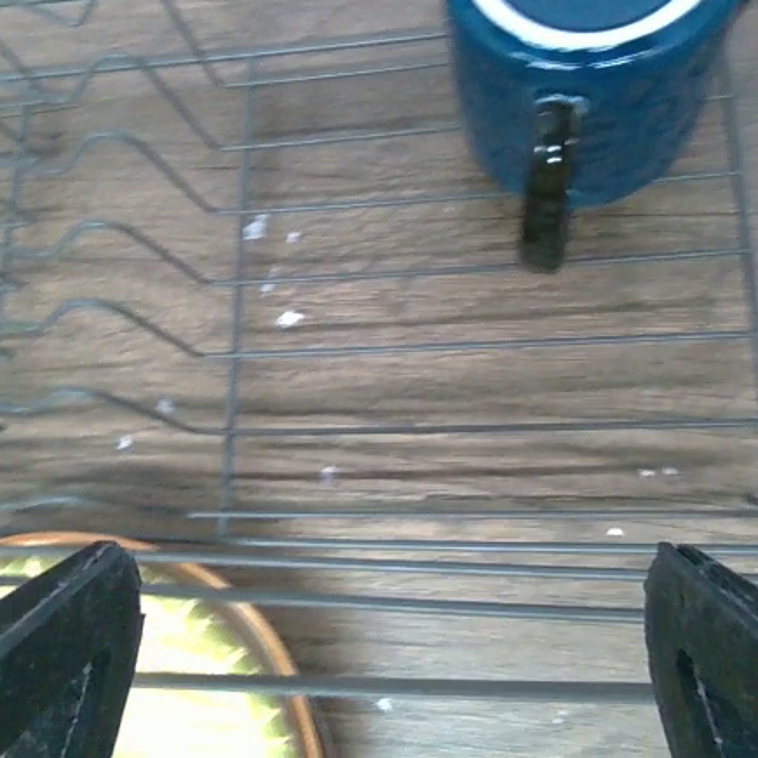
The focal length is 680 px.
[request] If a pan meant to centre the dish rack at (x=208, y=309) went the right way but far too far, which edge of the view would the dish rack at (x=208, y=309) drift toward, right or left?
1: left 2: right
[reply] 2
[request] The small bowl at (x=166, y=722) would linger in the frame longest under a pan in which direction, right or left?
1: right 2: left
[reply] 2
